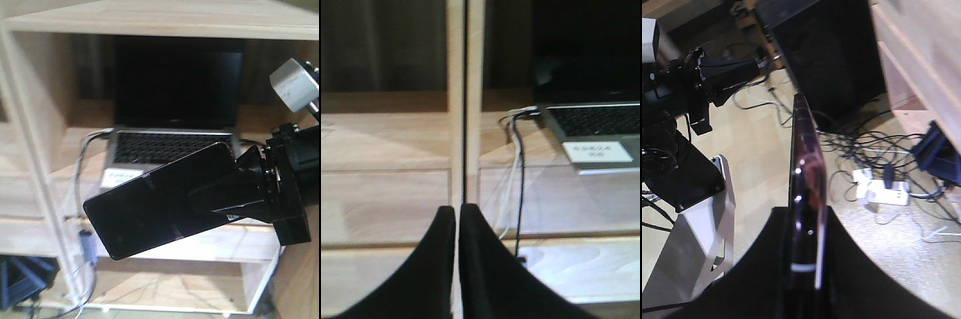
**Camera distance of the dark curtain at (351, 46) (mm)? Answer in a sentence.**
The dark curtain at (351, 46) lies at roughly 732mm from the camera.

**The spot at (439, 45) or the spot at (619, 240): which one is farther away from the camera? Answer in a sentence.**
Comparing the spot at (439, 45) with the spot at (619, 240), the object at greater depth is the spot at (439, 45).

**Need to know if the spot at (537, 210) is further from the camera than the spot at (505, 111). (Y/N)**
N

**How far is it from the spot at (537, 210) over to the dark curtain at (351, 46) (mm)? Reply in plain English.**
Straight-line distance, the spot at (537, 210) to the dark curtain at (351, 46): 554mm.

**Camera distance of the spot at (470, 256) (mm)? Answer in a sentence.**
From where the picture was taken, the spot at (470, 256) is about 84mm away.

